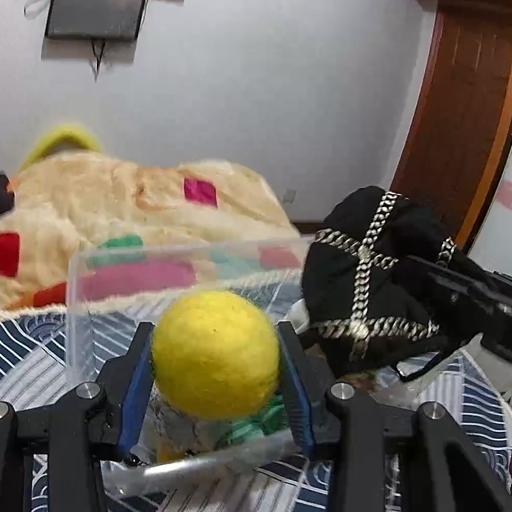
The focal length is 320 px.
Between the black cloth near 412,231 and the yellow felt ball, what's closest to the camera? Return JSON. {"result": "yellow felt ball"}
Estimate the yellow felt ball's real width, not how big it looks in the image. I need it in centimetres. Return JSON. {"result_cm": 4.3}
